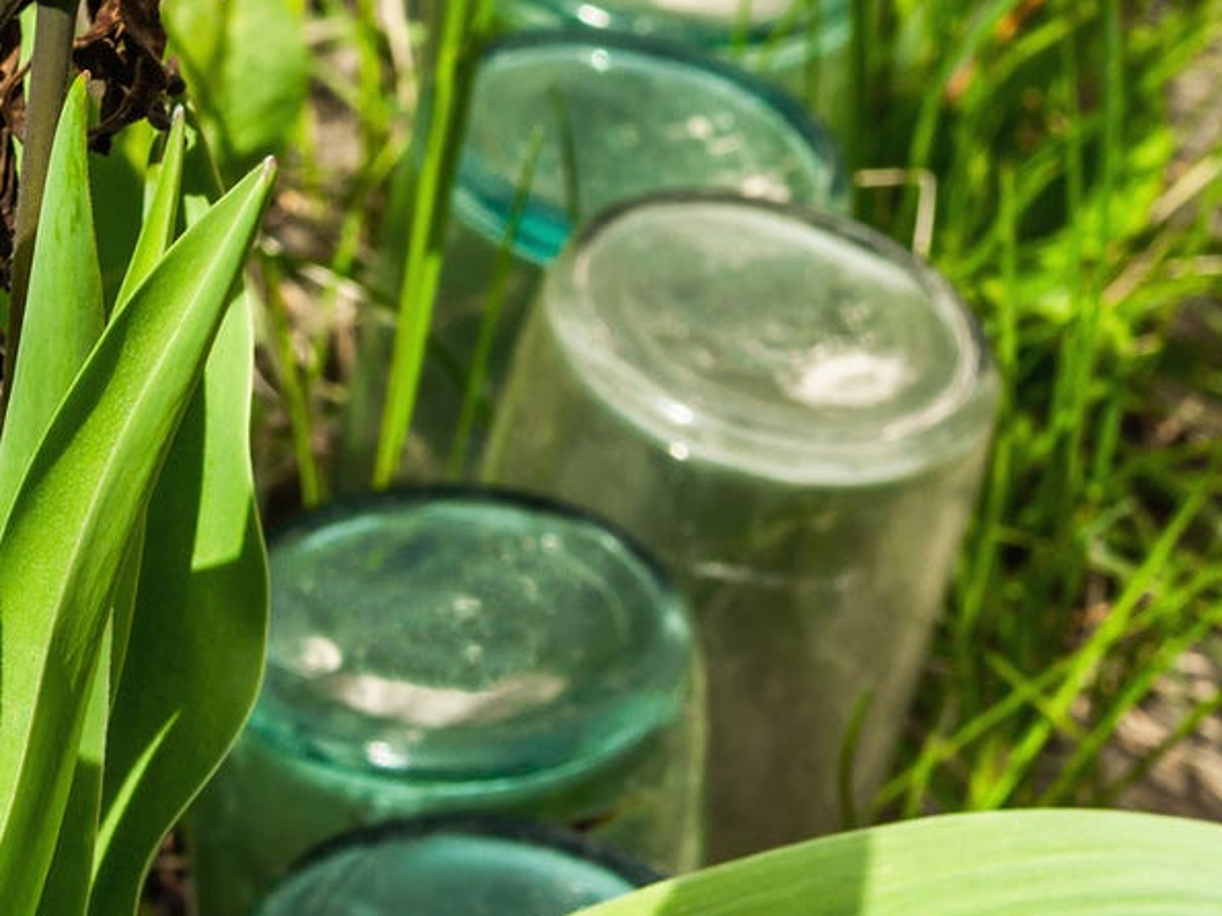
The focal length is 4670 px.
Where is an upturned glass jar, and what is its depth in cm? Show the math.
Pixel: (765, 471)
Edge pixels: (691, 200), (861, 810)
Size in pixels = √((861 - 691)² + (810 - 200)²) = 633 px
Real size ≈ 11.6 cm
Depth = focal length · real size / size in pixels = 4670 · 11.6 / 633 = 85.6 cm
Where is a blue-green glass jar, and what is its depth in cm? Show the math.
Pixel: (454, 691)
Edge pixels: (196, 806), (684, 621)
Size in pixels = √((684 - 196)² + (806 - 621)²) = 522 px
Real size ≈ 8.9 cm
Depth = focal length · real size / size in pixels = 4670 · 8.9 / 522 = 79.6 cm
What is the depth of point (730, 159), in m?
0.933
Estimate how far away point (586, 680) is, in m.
0.781
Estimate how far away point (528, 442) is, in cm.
87.5
